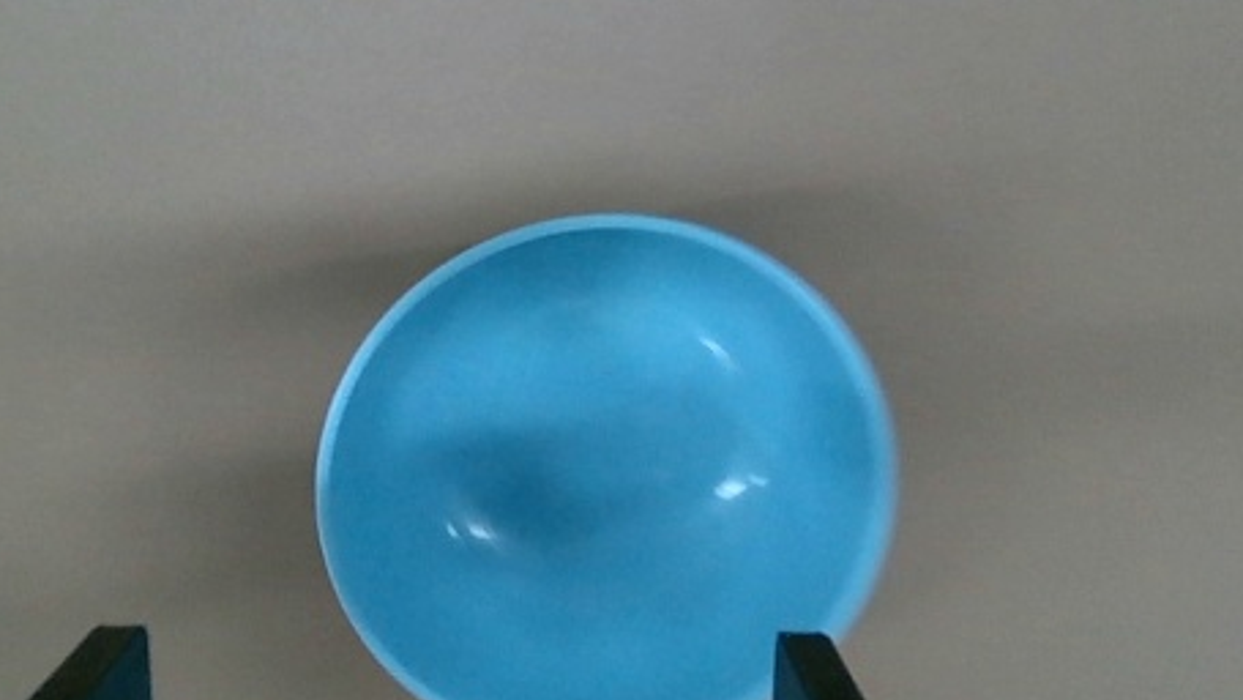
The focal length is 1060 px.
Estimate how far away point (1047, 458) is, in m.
0.306
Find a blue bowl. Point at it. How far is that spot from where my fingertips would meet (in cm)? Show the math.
Where the fingertips would meet: pixel (466, 655), depth ≈ 16.4 cm
Blue bowl: pixel (607, 455), depth ≈ 28.8 cm
Forward = object depth - fingertip depth = 28.8 - 16.4 = 12.4 cm
Right of the fingertips ≈ 3.1 cm
Down from the fingertips ≈ -0.8 cm
Total distance = √(forward² + right² + down²) = √(12.4² + 3.1² + (-0.8)²) = 12.8 cm
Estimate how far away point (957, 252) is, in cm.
29.1
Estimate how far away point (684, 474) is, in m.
0.288
